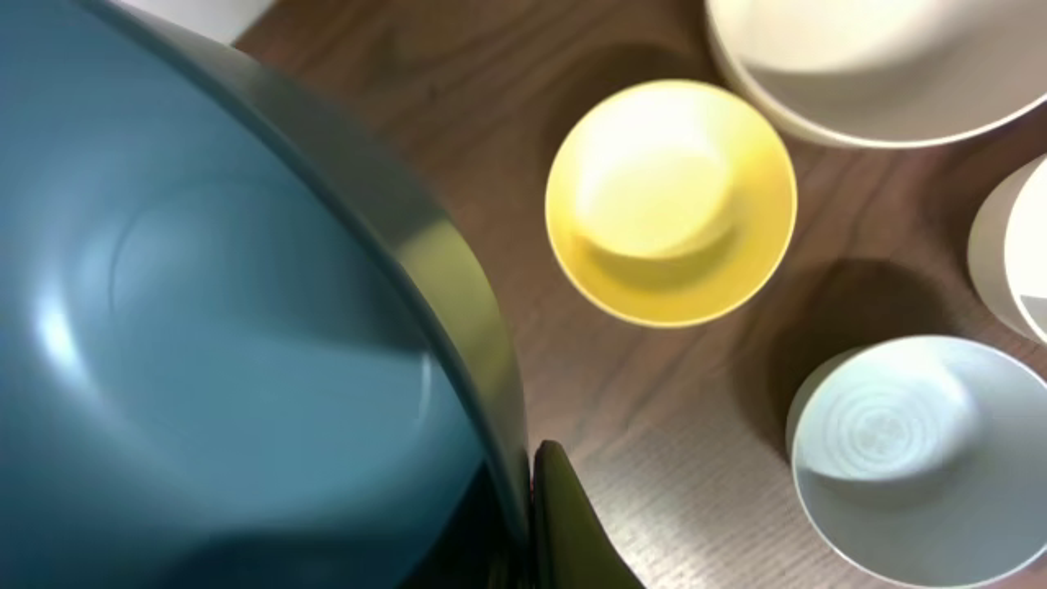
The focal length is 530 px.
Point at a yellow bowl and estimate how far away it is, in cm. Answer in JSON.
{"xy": [671, 190], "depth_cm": 30.0}
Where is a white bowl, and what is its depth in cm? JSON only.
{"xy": [918, 434], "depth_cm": 28.5}
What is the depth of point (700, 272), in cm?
29.5
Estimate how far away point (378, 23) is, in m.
0.327
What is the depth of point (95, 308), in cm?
13.9
